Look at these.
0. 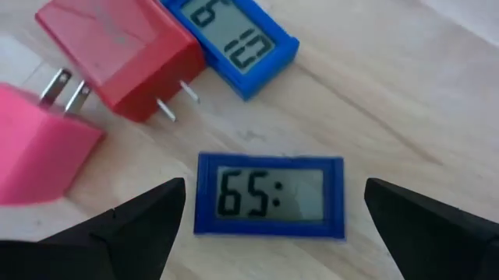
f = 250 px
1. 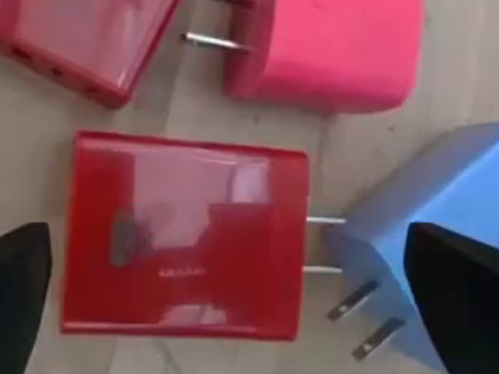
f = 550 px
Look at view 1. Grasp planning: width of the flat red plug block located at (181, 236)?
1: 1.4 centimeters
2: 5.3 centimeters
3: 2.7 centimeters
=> 2: 5.3 centimeters
